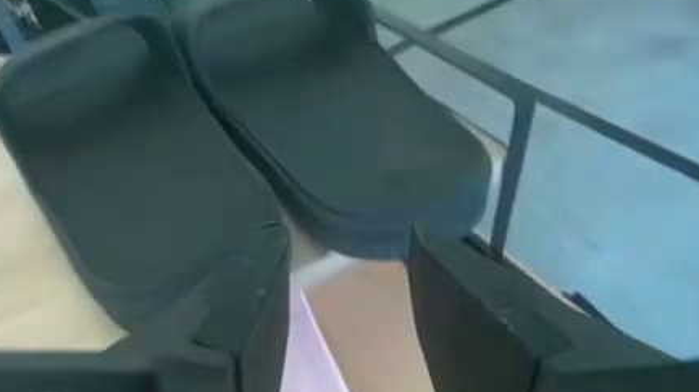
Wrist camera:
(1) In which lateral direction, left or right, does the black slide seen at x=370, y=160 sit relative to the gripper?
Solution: Pretty sure it's right.
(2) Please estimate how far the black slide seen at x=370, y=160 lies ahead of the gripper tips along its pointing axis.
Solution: It's 3.6 in.
